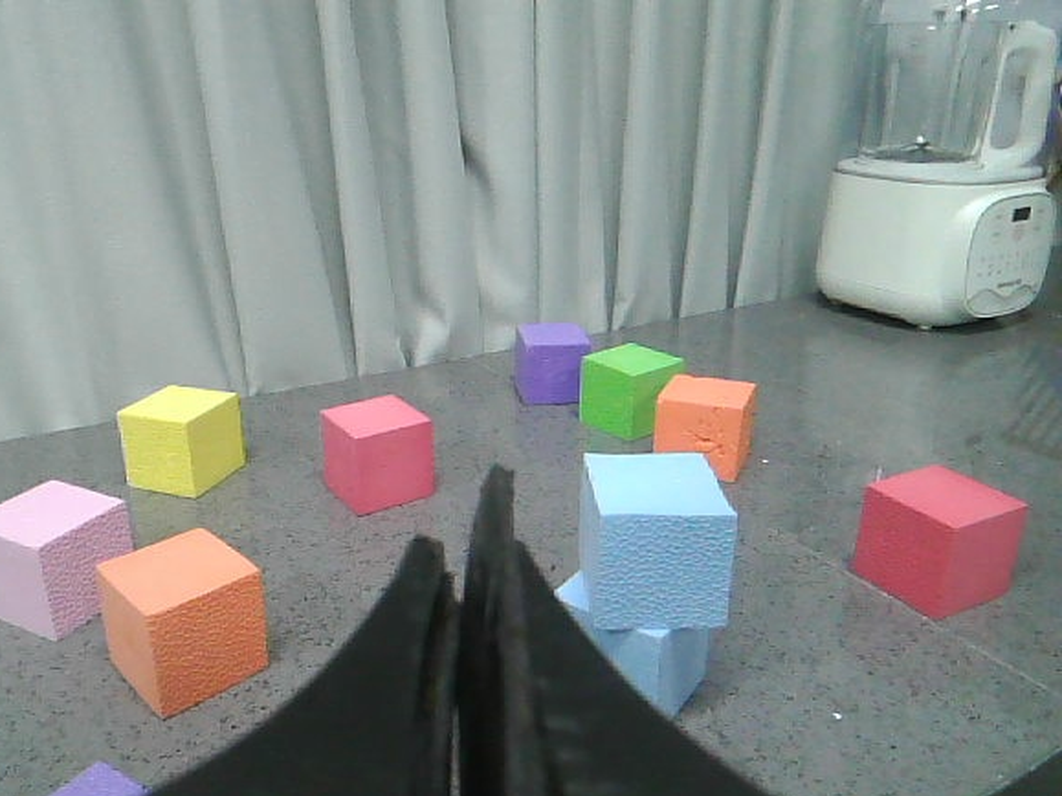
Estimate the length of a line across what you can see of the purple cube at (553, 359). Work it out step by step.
Physical size ≈ 7.5 cm
Edge pixels: (553, 323), (553, 402)
Size in pixels = 402 - 323 = 79 px
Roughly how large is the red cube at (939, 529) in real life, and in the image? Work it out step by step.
Physical size ≈ 8.9 cm
Edge pixels: (919, 612), (954, 471)
Size in pixels = √((954 - 919)² + (612 - 471)²) = 145 px
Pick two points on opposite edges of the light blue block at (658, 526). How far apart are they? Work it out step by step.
Physical size ≈ 8.2 cm
Edge pixels: (658, 453), (658, 628)
Size in pixels = 628 - 453 = 175 px
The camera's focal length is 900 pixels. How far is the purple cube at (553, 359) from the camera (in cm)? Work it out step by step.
Depth = focal length × physical size / size in pixels = 900 × 7.5 / 79 = 85.4 cm
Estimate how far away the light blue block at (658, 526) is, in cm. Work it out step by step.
Depth = focal length × physical size / size in pixels = 900 × 8.2 / 175 = 42.2 cm
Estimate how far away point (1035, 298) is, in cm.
103.8
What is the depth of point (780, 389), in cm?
85.2
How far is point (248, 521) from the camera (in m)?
0.62
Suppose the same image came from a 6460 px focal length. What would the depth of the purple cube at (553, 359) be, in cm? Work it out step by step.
Depth = focal length × physical size / size in pixels = 6460 × 7.5 / 79 = 613.3 cm
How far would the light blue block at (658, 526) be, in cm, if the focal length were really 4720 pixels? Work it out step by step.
Depth = focal length × physical size / size in pixels = 4720 × 8.2 / 175 = 221.2 cm
